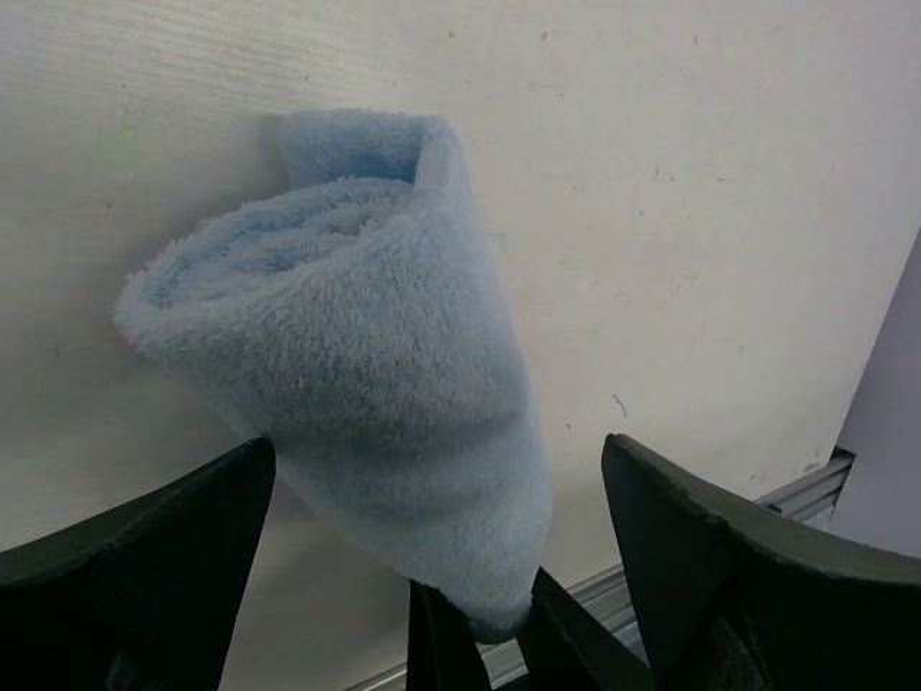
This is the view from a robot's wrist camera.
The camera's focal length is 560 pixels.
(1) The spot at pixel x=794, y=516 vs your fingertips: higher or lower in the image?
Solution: lower
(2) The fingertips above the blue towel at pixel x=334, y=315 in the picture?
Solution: no
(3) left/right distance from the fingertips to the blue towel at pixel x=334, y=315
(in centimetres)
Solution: left by 1.9
